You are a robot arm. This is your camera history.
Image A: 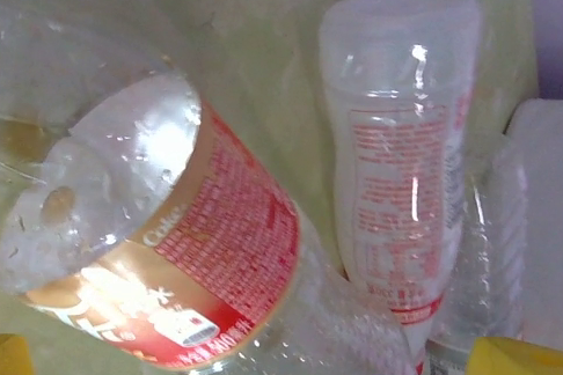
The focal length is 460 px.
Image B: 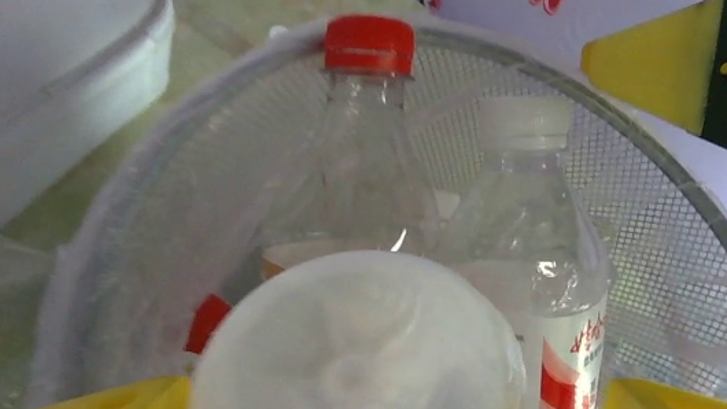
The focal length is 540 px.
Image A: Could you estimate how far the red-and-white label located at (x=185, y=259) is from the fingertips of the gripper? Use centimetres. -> 2.0 centimeters
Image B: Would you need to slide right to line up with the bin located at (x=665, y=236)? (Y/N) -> Y
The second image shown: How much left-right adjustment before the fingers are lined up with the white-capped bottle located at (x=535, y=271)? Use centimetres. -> 4.7 centimeters to the right
